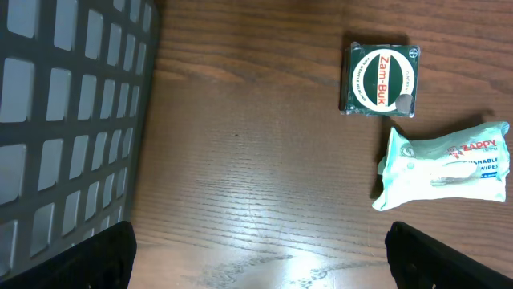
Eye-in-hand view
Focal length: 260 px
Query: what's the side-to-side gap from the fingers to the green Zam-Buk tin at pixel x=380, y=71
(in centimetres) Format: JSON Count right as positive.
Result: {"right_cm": 11.0}
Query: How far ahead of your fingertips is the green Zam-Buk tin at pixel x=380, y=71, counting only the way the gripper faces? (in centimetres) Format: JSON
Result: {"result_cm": 16.8}
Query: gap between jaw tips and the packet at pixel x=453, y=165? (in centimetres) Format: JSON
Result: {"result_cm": 21.6}
